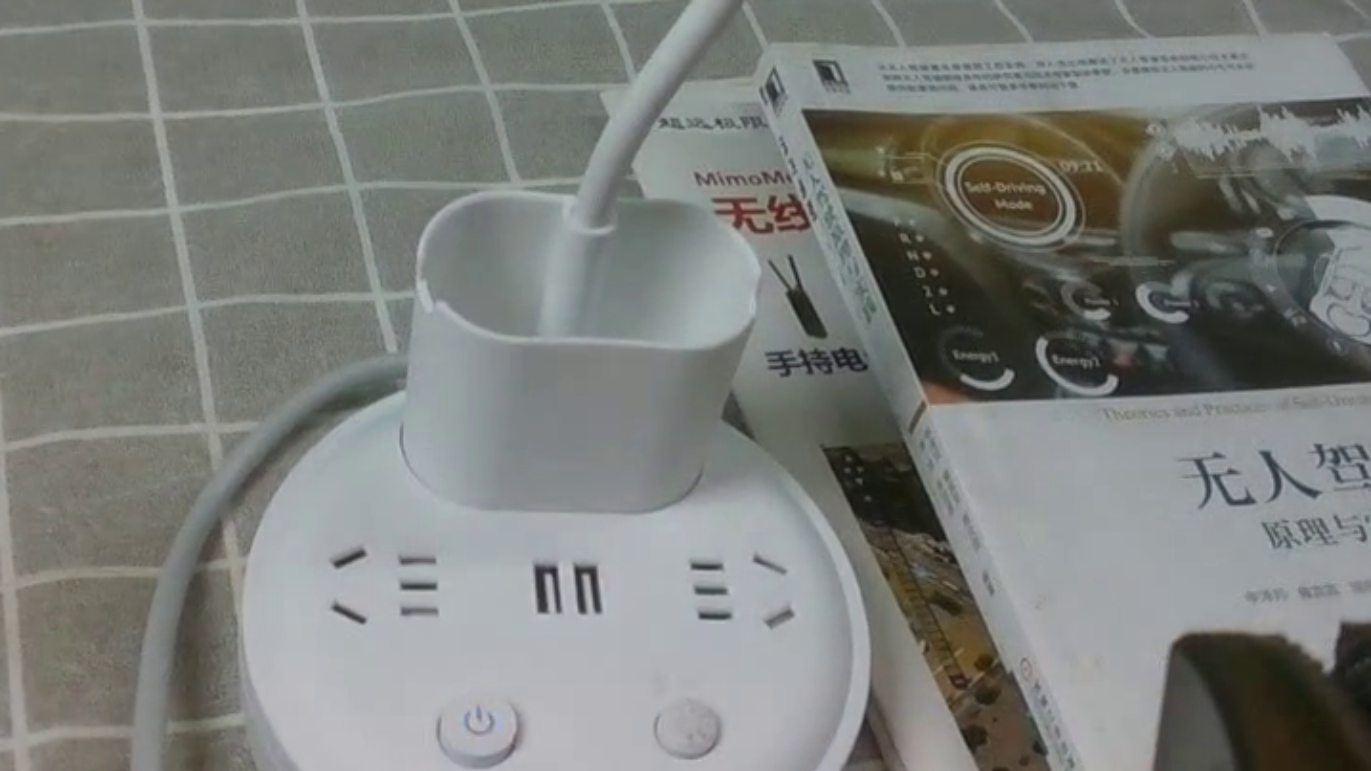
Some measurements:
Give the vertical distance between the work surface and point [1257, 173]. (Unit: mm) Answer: It's 37 mm up.
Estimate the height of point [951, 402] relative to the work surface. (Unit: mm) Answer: Its height is 38 mm.
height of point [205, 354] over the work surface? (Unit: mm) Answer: It's 0 mm up.
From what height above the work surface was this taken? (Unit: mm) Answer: The camera is at 331 mm.
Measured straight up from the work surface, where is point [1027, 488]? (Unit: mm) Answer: Its height is 37 mm.
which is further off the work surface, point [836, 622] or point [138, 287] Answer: It's point [836, 622].
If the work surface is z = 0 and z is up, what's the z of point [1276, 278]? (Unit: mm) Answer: Its height is 37 mm.
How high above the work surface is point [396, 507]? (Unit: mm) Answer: It's 30 mm up.
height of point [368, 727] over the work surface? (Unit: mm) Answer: Its height is 29 mm.
